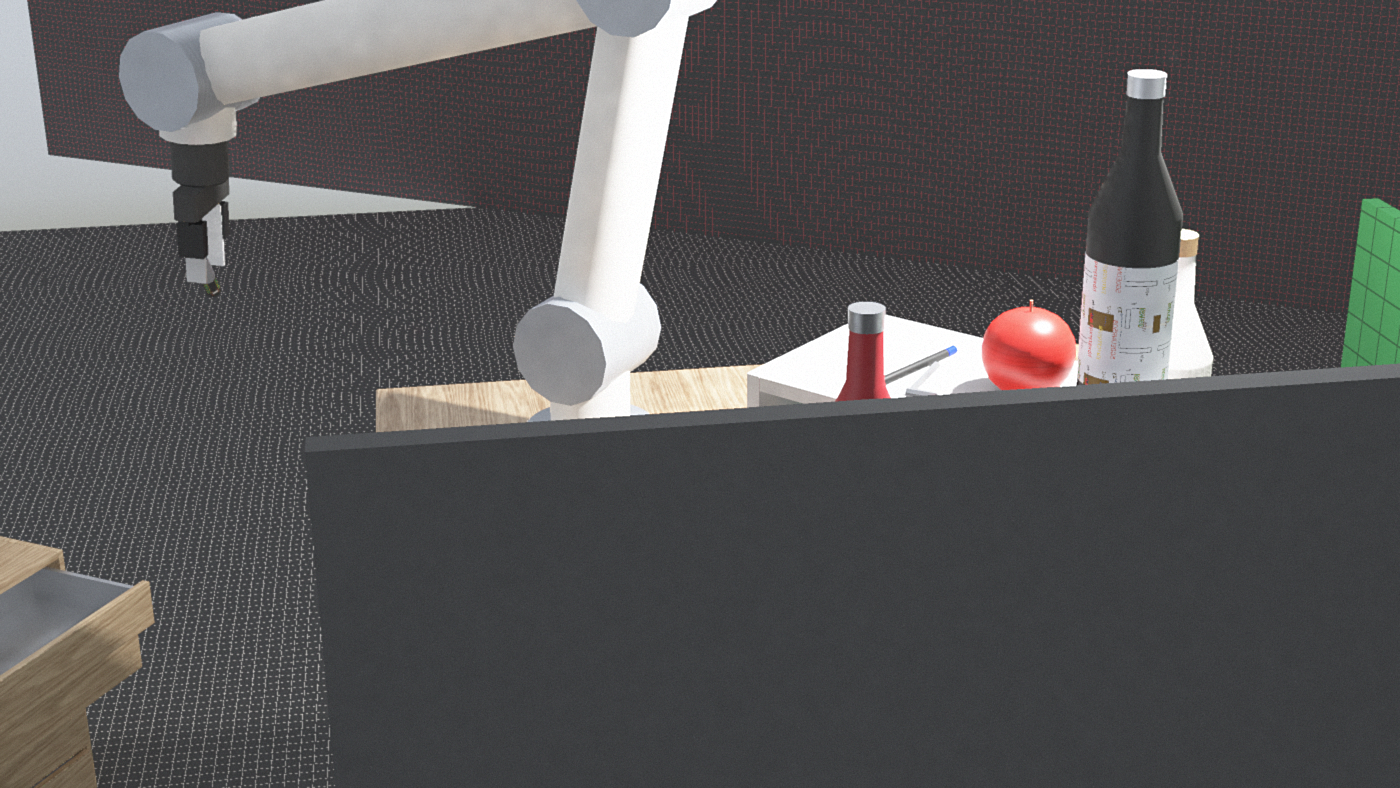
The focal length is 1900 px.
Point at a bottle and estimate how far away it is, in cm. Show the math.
Location: (1132, 252)
Opposite edges: (1088, 225), (1181, 232)
Apparent size = √((1181 − 1088)² + (232 − 225)²) = 93 px
Real size ≈ 7.4 cm
Depth = focal length × real size / apparent size = 1900 × 7.4 / 93 = 151.2 cm
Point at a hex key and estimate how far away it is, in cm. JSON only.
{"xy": [921, 381], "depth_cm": 170.8}
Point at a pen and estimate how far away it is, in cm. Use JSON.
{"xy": [920, 364], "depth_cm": 174.4}
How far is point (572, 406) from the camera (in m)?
1.946
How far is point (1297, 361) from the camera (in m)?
4.808
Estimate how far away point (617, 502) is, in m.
1.017
